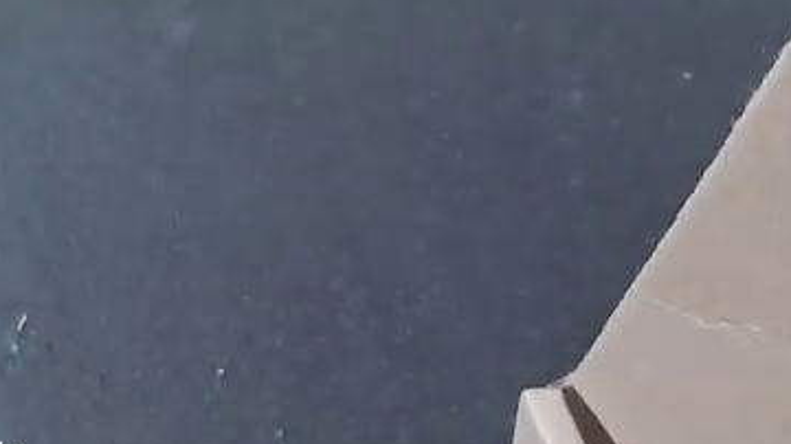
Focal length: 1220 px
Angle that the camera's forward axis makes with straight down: 32 degrees
